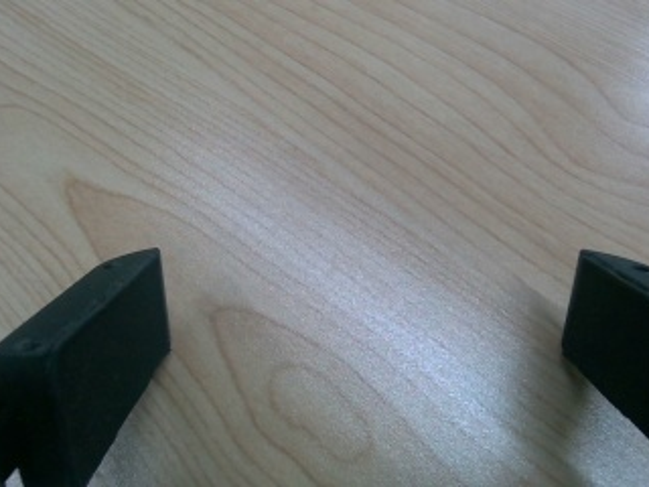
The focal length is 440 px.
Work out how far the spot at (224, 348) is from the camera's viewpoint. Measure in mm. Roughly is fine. approximately 99 mm
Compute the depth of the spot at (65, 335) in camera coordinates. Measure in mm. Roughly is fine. approximately 58 mm
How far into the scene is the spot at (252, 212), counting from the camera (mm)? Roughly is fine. approximately 115 mm
